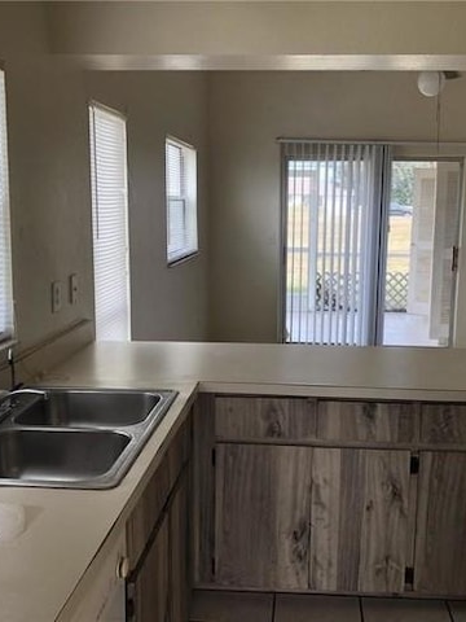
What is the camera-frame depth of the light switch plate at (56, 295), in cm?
252.3
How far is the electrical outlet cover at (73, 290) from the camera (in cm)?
270.3
